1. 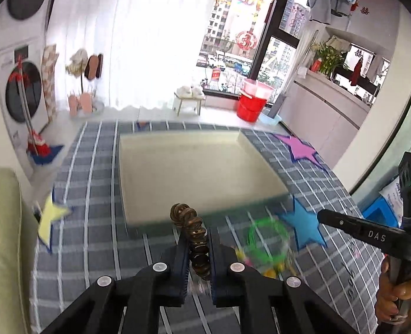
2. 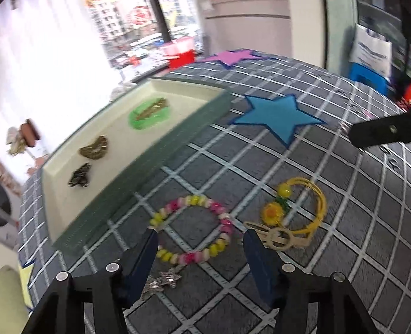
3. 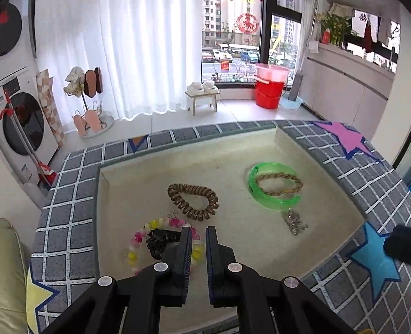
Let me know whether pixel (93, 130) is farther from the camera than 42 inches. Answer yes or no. yes
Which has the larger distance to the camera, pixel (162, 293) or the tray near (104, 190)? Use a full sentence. Of pixel (162, 293) and the tray near (104, 190), the one sitting further away is the tray near (104, 190).
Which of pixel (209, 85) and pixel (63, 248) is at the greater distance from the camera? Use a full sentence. Ranking pixel (209, 85) and pixel (63, 248) by depth, the farther comes out as pixel (209, 85).
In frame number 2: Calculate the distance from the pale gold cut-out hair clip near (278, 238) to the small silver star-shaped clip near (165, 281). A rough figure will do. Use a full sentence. The estimated distance from the small silver star-shaped clip near (165, 281) to the pale gold cut-out hair clip near (278, 238) is 3 inches.
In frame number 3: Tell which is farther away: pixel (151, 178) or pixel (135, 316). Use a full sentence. As for pixel (151, 178) and pixel (135, 316), the farther away is pixel (151, 178).
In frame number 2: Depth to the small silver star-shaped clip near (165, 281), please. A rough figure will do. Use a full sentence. The small silver star-shaped clip near (165, 281) sits 4 inches from the camera.
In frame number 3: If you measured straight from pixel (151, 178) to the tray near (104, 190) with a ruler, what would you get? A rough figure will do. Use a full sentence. The actual distance between pixel (151, 178) and the tray near (104, 190) is close to 3 inches.
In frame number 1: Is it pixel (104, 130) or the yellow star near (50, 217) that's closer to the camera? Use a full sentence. In the comparison between pixel (104, 130) and the yellow star near (50, 217), the closer to the camera is the yellow star near (50, 217).
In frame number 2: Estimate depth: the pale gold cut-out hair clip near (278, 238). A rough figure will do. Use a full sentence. The camera is separated from the pale gold cut-out hair clip near (278, 238) by 4 inches.
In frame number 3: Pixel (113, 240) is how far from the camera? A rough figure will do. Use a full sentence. As far as I can tell, pixel (113, 240) is 7 inches from the camera.
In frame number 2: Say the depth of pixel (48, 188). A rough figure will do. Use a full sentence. The range from the camera to pixel (48, 188) is 8 inches.
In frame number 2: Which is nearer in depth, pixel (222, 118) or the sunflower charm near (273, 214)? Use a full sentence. Between pixel (222, 118) and the sunflower charm near (273, 214), the one more in the foreground is the sunflower charm near (273, 214).
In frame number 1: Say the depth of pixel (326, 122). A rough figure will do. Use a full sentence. From the lens, pixel (326, 122) is about 58 inches away.
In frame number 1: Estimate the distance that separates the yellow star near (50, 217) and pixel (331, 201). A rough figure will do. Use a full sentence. The distance separating the yellow star near (50, 217) and pixel (331, 201) is roughly 23 inches.
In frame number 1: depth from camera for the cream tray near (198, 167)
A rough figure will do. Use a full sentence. The camera depth at the cream tray near (198, 167) is 14 inches.
